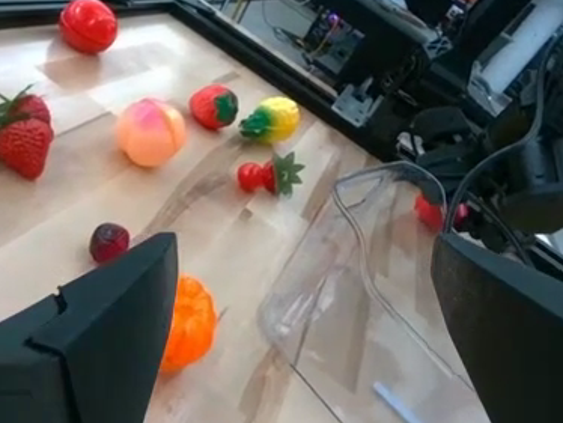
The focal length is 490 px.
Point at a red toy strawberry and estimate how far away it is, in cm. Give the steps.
Pixel: (214, 103)
Opposite edges: (194, 117), (235, 96)
Span in pixels = sqrt((235 - 194)^2 + (117 - 96)^2) = 46 px
Actual span: about 4.5 cm
Depth = focal length * actual span / span in pixels = 490 * 4.5 / 46 = 47.9 cm
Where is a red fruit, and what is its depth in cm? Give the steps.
Pixel: (23, 140)
Opposite edges: (13, 171), (30, 119)
Span in pixels = sqrt((30 - 13)^2 + (171 - 119)^2) = 55 px
Actual span: about 3.4 cm
Depth = focal length * actual span / span in pixels = 490 * 3.4 / 55 = 30.3 cm
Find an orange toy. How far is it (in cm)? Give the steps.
Pixel: (149, 128)
Opposite edges: (127, 108), (174, 155)
Span in pixels = sqrt((174 - 127)^2 + (155 - 108)^2) = 66 px
Actual span: about 5.0 cm
Depth = focal length * actual span / span in pixels = 490 * 5.0 / 66 = 37.1 cm
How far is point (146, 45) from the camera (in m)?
0.57
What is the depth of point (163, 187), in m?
0.37
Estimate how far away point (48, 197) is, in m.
0.30
